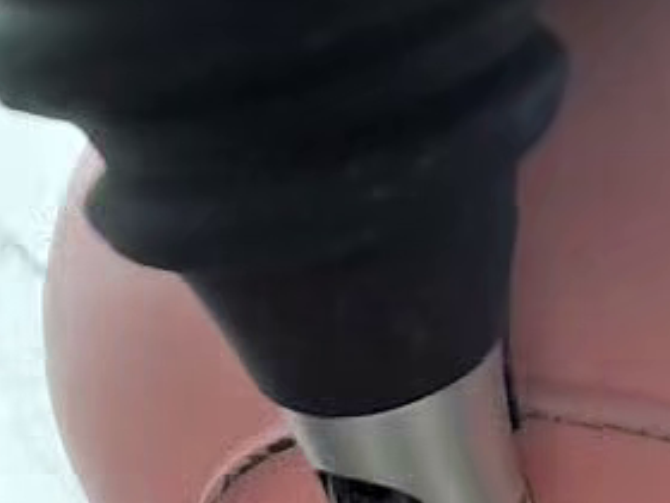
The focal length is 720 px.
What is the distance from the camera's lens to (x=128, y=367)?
0.133 meters

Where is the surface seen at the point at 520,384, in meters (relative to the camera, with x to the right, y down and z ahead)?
(0.024, 0.017, 0.091)

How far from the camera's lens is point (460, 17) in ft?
0.183

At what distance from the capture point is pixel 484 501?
90mm

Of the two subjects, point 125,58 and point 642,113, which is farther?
point 642,113

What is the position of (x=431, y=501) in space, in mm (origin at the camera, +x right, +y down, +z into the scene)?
(12, 32, 88)

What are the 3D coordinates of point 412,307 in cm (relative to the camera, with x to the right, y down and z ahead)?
(0.8, 0.6, 7.1)

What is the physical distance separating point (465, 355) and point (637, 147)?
33 millimetres

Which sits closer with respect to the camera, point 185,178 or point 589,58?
point 185,178

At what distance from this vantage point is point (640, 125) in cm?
8.3

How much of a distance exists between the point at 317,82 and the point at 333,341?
2.9 cm

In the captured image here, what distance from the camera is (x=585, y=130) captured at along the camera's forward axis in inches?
3.40

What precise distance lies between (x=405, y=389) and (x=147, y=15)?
0.044 m

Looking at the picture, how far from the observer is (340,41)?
0.053 metres

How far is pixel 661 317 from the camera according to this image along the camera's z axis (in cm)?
8.2

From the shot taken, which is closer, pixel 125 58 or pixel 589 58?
pixel 125 58

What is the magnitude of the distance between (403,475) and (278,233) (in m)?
0.039

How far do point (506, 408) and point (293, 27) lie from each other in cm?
5.7

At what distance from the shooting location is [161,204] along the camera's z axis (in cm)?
6.6

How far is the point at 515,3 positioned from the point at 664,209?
37 millimetres

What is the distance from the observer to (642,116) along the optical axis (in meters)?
0.083
